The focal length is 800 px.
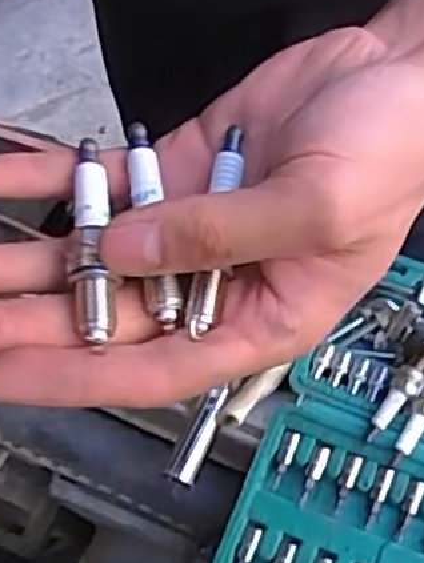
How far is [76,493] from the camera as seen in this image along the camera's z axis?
22.08 inches

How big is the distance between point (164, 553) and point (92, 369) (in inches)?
13.81

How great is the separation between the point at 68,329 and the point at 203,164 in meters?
0.076

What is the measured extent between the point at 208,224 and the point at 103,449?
1.124 ft

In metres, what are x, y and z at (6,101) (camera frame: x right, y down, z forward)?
(-0.523, -0.459, 2.161)

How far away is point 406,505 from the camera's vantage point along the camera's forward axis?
0.459 meters

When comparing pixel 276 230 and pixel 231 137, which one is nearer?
pixel 276 230

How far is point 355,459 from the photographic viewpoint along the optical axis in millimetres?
470

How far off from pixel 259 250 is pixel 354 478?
279mm

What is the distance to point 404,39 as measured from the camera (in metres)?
0.271

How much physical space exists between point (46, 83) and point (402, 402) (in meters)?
1.835

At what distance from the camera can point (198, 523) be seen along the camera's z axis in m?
0.523

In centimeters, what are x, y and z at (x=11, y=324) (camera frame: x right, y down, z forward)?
(-5.6, 1.2, 23.1)

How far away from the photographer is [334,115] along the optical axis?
23.0 cm

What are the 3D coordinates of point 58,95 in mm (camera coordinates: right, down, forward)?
(-381, -465, 2096)

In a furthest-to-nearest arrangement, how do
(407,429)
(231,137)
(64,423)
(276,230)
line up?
(64,423) > (407,429) > (231,137) > (276,230)

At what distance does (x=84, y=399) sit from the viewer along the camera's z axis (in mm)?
231

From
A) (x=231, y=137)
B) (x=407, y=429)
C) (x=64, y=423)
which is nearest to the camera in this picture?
(x=231, y=137)

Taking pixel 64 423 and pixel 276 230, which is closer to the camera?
pixel 276 230

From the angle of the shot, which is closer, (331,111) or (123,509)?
(331,111)

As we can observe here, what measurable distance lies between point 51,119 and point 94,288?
1.911 m

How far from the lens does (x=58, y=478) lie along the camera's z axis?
1.870 ft

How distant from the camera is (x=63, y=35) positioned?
2.163m
